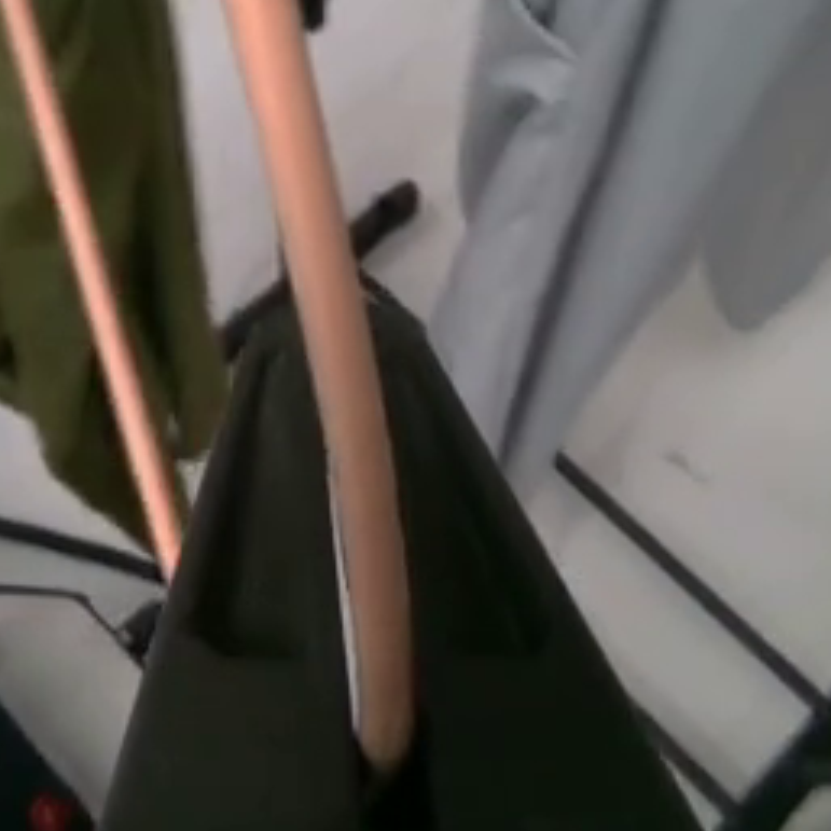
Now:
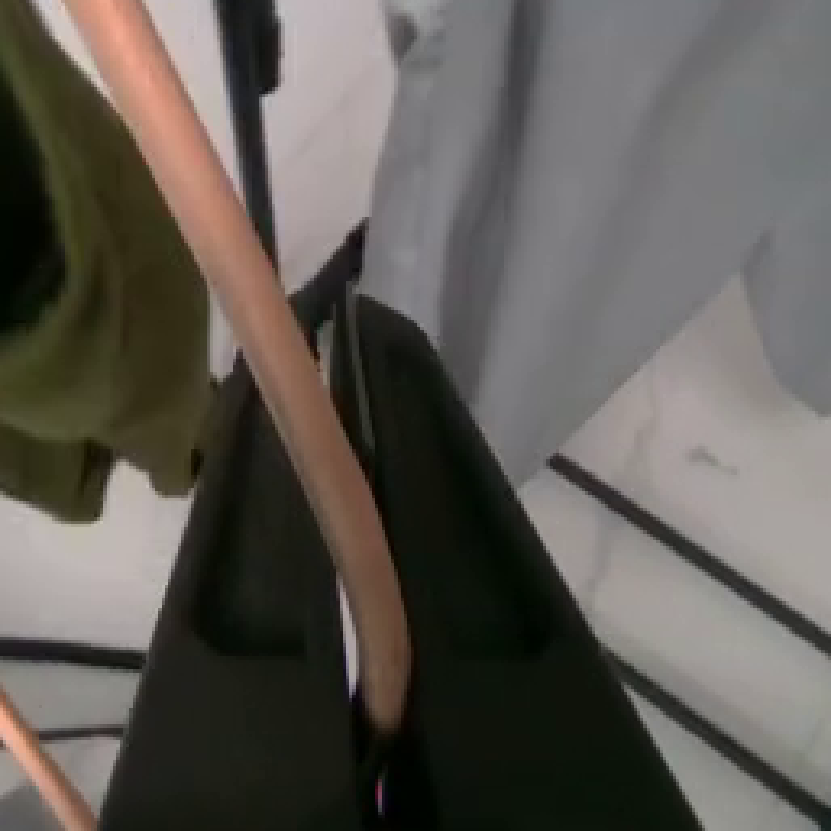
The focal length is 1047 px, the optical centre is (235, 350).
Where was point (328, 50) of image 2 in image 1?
[387, 23]
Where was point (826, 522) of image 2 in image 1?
[783, 537]
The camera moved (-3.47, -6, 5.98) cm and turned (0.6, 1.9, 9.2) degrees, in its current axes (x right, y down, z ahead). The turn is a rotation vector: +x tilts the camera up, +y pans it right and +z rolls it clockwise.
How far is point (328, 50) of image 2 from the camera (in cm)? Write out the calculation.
In image 1: (387, 23)
Lens distortion: small
Corrected for the turn = (387, 23) rotated by (-0.6, -1.9, -9.2) degrees = (299, 19)
Disparity in y = 19 - 50 = -31 px
Pixels from centre = 19 - 350 = -331 px
Depth = (focal length * move down - pixels from centre * move ahead) / disparity = (1047 * (-6) - (-331) * 5.98) / (-31) = (-6282 - (-1979.38)) / (-31) = -4302.62 / (-31) = 138.8 cm
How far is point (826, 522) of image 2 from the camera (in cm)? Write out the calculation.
In image 1: (783, 537)
Lens distortion: too large to triangulate
Estimated depth ~ 107.6 cm
